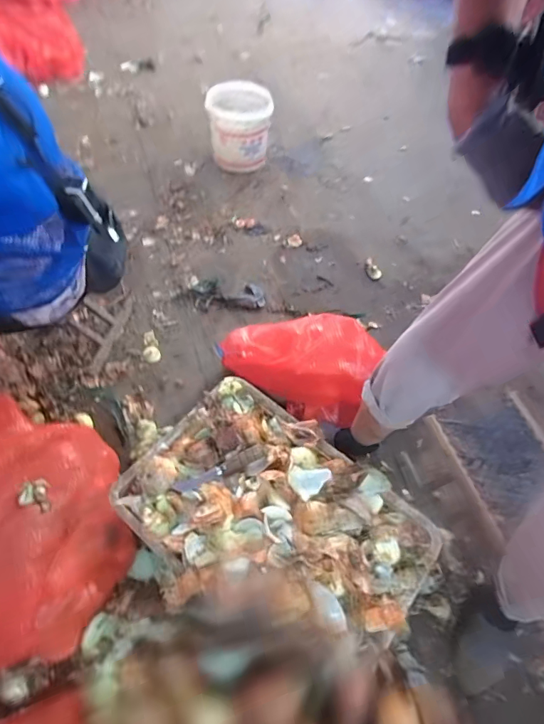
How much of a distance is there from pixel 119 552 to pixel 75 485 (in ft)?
0.53

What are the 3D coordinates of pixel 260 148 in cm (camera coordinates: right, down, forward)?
(-4.5, -86.9, 171.3)

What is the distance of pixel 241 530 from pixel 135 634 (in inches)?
13.20

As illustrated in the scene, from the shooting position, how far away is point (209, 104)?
5.214ft

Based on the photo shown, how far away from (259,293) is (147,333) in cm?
37.0

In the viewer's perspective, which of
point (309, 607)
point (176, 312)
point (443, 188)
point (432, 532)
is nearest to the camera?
point (309, 607)

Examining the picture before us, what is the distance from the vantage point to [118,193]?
171.1cm

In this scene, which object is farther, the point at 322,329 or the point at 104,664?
the point at 322,329

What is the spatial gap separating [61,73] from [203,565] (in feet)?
8.70

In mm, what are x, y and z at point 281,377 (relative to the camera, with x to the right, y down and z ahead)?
(25, 39, 1075)

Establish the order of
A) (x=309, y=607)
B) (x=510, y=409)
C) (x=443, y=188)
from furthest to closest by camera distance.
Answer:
(x=443, y=188)
(x=510, y=409)
(x=309, y=607)

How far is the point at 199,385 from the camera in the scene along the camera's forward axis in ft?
3.88

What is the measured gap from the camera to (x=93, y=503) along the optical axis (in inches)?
31.21

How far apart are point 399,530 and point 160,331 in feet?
2.78

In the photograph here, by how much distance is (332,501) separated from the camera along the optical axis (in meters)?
0.74

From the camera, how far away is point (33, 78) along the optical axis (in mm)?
2169

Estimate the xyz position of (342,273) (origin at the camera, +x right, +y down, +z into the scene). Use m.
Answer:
(0.241, -0.305, 1.447)

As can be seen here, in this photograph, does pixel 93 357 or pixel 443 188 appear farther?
pixel 443 188

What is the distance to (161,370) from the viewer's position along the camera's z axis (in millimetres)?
1197

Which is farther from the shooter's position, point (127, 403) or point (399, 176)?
point (399, 176)

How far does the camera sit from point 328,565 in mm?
677

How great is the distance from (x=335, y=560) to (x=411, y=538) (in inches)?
6.78

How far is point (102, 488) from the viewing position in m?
0.81
